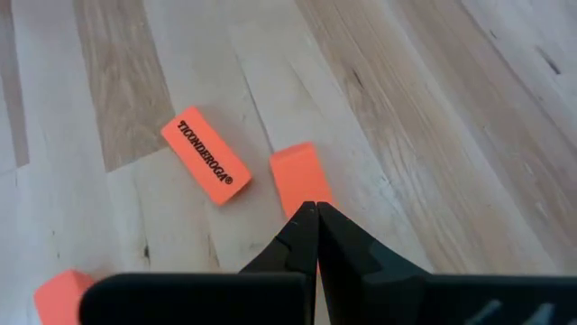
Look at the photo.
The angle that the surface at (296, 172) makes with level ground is 1°.
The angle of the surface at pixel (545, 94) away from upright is 90°.
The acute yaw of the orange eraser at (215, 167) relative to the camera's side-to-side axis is 50°.
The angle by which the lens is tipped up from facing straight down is 18°.
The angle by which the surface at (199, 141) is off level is 0°.
